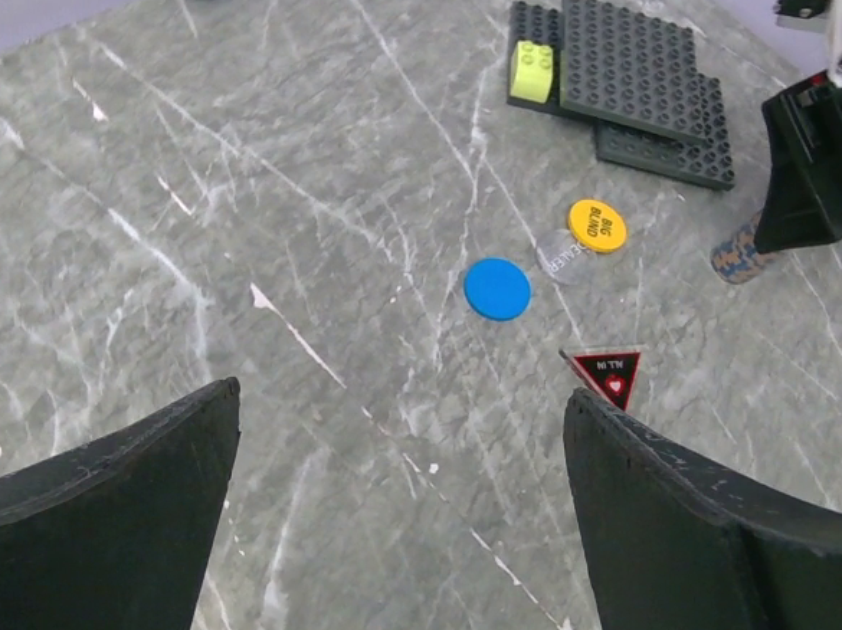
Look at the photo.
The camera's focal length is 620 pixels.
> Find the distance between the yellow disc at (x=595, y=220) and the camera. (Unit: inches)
19.7 inches
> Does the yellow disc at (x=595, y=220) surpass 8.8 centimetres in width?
Nope
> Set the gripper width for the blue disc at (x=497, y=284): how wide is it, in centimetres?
4.9 centimetres
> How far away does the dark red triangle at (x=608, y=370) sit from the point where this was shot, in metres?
0.451 metres
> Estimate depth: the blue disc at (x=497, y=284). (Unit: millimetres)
462 millimetres
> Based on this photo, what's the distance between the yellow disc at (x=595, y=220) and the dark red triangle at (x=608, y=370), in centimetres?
12.7 centimetres
